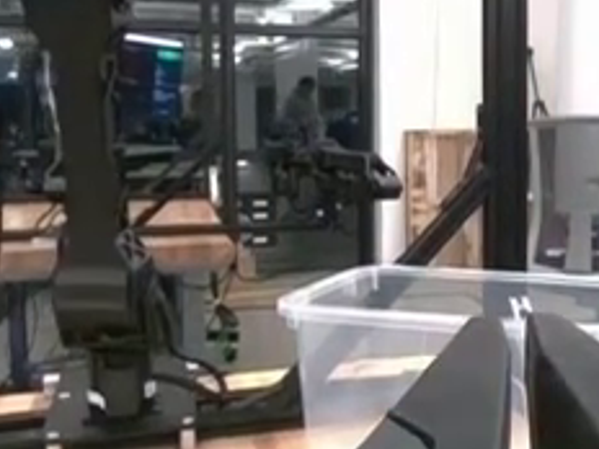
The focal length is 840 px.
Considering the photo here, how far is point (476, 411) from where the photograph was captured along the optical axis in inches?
2.92

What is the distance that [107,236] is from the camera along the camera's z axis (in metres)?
0.705

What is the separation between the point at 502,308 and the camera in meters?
0.711

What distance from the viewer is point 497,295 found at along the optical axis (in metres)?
0.710

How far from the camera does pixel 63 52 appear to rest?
640 mm

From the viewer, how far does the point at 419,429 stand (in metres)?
0.072
